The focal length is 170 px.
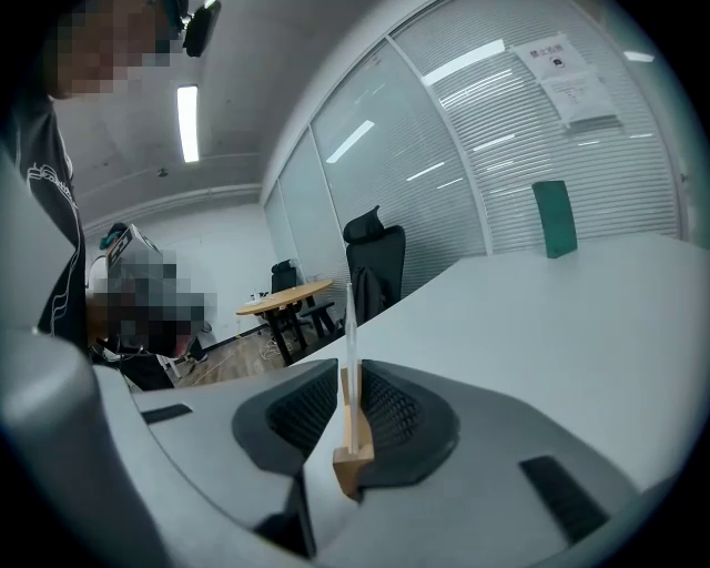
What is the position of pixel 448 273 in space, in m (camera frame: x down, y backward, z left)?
(-0.029, -0.617, -0.384)

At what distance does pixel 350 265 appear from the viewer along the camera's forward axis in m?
1.221

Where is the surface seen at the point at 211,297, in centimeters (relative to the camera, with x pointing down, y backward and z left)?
(33.2, -264.1, 271.7)

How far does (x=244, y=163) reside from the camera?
2591 mm

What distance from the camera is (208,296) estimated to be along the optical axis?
2604mm

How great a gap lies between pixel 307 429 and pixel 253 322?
146.95 inches

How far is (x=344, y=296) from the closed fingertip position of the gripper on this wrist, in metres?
1.727

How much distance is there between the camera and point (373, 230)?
93.4 cm

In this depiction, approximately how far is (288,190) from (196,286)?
2497mm

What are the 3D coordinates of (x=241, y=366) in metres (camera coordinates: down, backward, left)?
(1.146, -1.839, 1.484)

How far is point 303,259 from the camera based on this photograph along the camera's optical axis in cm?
231.3

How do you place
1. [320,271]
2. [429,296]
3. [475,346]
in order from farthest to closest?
[320,271]
[429,296]
[475,346]

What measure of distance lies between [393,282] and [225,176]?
3928mm

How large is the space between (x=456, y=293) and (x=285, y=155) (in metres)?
2.517

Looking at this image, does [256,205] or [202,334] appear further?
[256,205]

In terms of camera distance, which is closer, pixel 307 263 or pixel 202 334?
pixel 307 263

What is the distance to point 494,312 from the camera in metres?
0.266

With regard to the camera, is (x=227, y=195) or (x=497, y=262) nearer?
(x=497, y=262)

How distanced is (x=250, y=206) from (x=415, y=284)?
361.5 cm

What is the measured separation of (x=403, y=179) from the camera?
0.925 meters

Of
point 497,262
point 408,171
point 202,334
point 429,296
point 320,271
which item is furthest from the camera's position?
point 202,334

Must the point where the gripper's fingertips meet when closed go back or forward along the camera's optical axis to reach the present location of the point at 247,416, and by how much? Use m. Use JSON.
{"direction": "back", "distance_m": 0.058}

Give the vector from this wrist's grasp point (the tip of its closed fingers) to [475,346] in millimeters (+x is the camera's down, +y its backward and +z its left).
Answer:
(46, -101, -189)

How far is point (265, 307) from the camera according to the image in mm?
1110

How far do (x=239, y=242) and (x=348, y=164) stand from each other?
2.861 metres

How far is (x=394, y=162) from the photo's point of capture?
0.924 meters

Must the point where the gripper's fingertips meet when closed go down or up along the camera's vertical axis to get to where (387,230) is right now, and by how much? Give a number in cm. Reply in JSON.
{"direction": "up", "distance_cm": 32.8}
